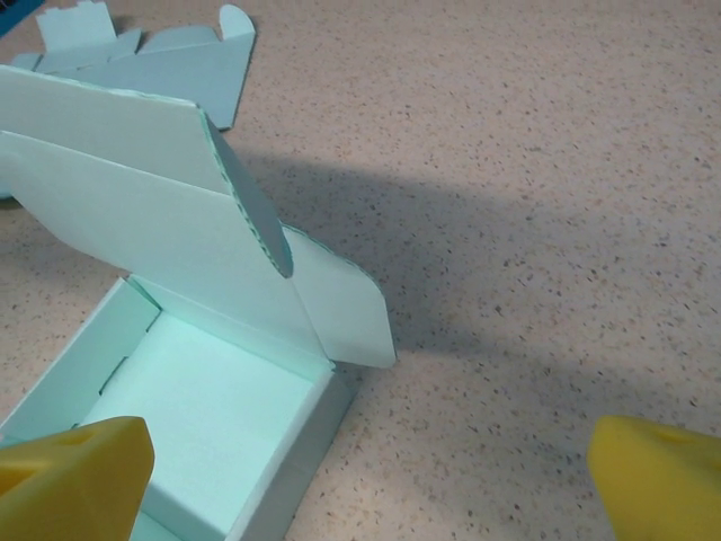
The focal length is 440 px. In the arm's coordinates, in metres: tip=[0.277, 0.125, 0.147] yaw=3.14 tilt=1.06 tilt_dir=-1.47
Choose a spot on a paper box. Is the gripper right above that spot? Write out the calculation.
Paper box: pixel (223, 307)
Where the gripper would land: (421, 509)
Gap right in the image ≈ -0.086 m
Gap up in the image ≈ 0.085 m
Image right, in the arm's axes = (cos(yaw), sin(yaw)) = (cos(3.14), sin(3.14)) = (-1.000, 0.002)
Image up, in the arm's axes = (-sin(yaw), cos(yaw)) = (-0.002, -1.000)
Move = gap right × image right + gap up × image up = -0.086 × (-1.000, 0.002) + 0.085 × (-0.002, -1.000) = (0.086, -0.085) m
Target = tip + move = (0.277, 0.125) + (0.086, -0.085) = (0.363, 0.040) m
Distance to move = √(0.086² + (-0.085)²) = 0.121 m
Lined up (within 0.02 m)? 0.121 ≥ 0.02, so no
